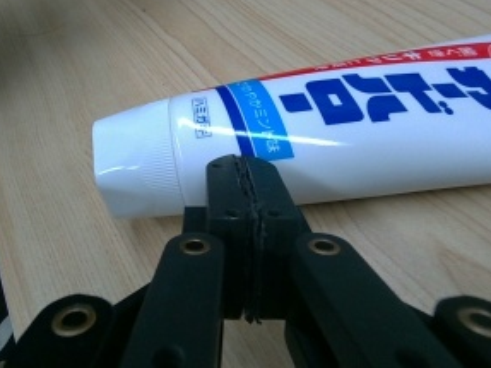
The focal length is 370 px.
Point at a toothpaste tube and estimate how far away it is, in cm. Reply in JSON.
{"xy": [442, 115], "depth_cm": 10.6}
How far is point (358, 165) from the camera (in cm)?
10.5
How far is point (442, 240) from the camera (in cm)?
11.0
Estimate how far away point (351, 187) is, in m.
0.110
